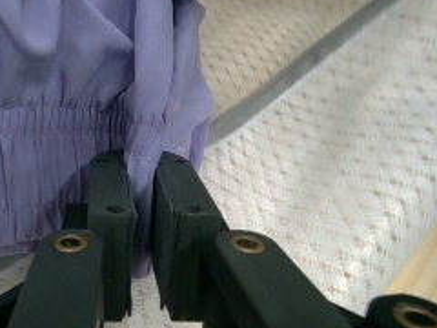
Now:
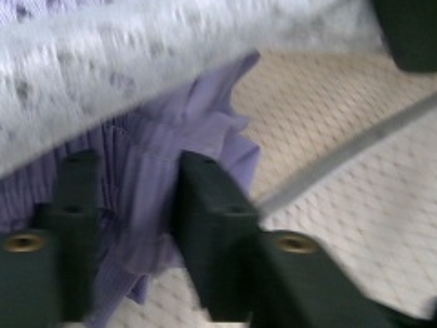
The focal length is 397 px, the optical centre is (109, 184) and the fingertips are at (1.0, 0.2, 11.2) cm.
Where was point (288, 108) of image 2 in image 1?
[227, 37]
